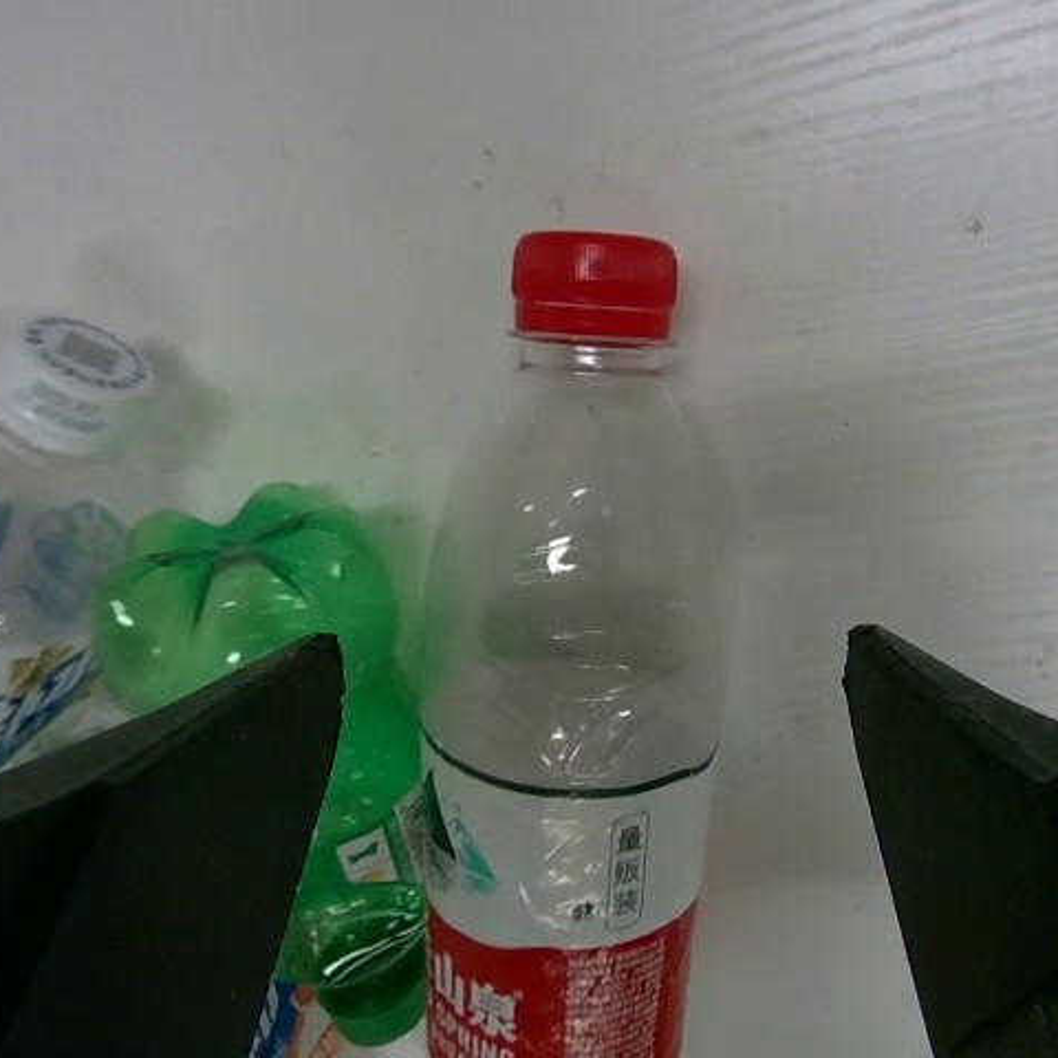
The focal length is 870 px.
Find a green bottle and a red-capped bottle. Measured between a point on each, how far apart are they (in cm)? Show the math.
Green bottle: at (245, 607), depth ≈ 17.3 cm
Red-capped bottle: at (569, 728), depth ≈ 16.7 cm
Offset in the image plane ≈ 6.9 cm
Depth offset = 17.3 − 16.7 = 0.6 cm
Total distance = √(offset in the image plane² + depth offset²) = √(6.9² + 0.6²) = 6.9 cm
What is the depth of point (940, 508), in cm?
18.4
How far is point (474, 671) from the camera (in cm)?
17.6
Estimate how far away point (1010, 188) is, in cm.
16.3
